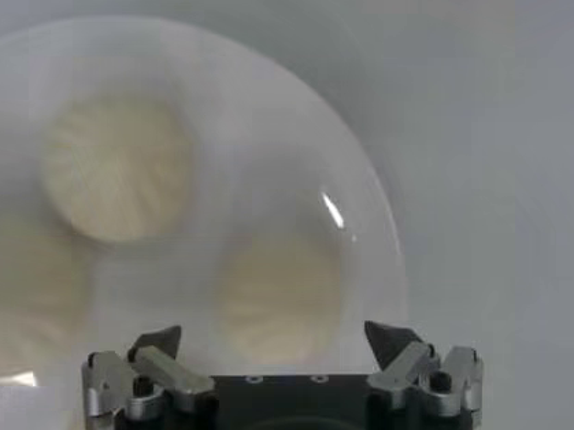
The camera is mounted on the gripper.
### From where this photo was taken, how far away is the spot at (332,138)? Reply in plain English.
27.8 centimetres.

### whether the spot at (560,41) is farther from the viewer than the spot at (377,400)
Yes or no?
Yes.

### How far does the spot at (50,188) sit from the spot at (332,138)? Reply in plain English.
The distance is about 16.4 centimetres.

